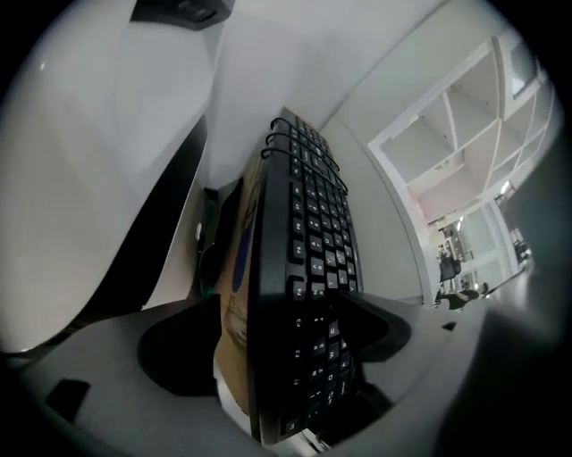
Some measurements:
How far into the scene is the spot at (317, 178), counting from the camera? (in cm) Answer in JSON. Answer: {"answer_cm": 15.4}
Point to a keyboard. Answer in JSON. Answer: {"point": [313, 223]}
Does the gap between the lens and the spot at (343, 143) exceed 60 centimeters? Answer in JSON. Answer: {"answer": false}
